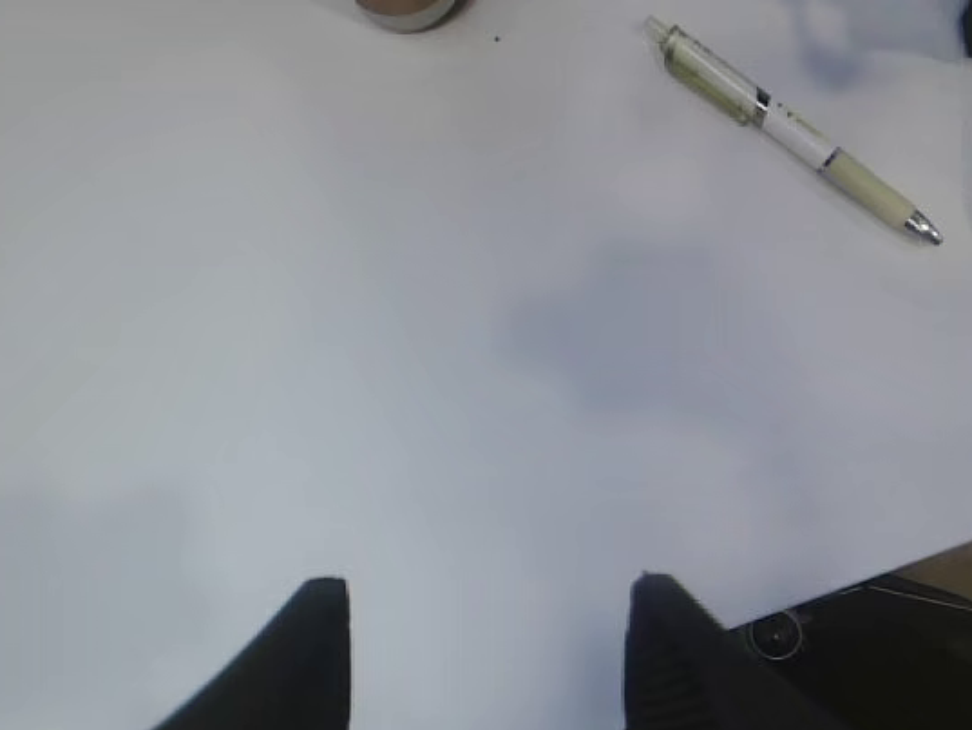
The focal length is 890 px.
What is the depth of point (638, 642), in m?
0.111
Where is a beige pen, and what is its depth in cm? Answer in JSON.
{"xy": [692, 62], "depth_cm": 36.1}
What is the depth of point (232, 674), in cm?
9.1
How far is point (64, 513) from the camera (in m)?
0.339
